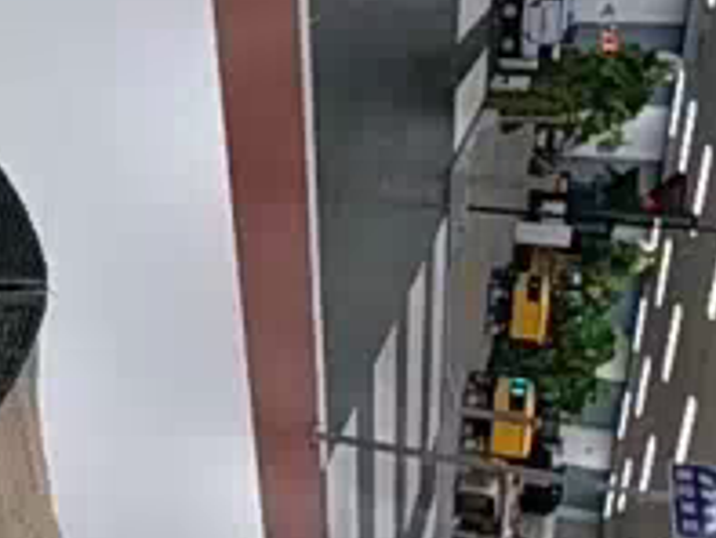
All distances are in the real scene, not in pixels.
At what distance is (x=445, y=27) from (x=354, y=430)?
10.224 ft

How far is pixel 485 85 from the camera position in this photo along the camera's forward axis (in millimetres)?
8419

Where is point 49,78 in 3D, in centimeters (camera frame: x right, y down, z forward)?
(-13.7, -8.4, 34.1)

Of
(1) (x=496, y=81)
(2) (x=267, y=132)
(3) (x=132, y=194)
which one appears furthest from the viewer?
(1) (x=496, y=81)

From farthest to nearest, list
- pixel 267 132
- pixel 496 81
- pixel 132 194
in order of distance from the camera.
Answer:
1. pixel 496 81
2. pixel 267 132
3. pixel 132 194

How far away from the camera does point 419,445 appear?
6.72 meters

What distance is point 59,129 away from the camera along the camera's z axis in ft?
1.16

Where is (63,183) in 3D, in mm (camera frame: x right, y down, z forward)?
(-138, -40, 359)

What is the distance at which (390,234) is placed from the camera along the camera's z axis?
16.025 ft

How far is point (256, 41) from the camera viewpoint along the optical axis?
103.88 inches

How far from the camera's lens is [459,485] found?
8533mm

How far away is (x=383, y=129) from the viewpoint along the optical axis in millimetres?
4416

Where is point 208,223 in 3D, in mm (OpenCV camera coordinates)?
(-97, -29, 502)

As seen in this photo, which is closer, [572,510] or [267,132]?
[267,132]

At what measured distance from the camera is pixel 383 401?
16.840ft

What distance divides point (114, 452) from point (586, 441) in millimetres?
12772

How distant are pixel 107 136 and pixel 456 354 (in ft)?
26.73

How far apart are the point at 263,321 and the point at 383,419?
2435 mm

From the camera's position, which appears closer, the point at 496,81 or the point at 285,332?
the point at 285,332

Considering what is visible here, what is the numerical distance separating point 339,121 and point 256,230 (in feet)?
3.47

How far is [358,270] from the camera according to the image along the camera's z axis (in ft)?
13.84

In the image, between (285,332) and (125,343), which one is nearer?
(125,343)

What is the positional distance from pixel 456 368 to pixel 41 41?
8.38 metres
